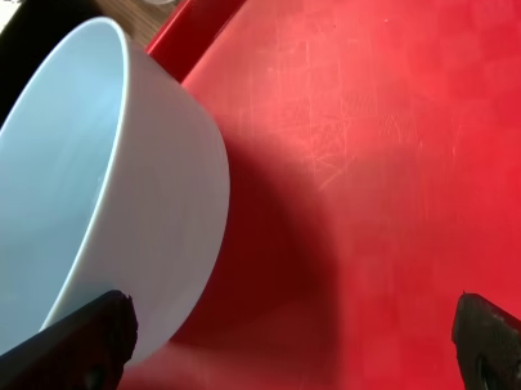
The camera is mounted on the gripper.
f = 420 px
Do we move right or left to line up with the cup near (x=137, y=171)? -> left
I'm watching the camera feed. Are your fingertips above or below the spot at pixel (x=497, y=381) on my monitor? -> above
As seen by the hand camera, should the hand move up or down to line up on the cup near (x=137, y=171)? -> up
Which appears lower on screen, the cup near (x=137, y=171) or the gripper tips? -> the gripper tips
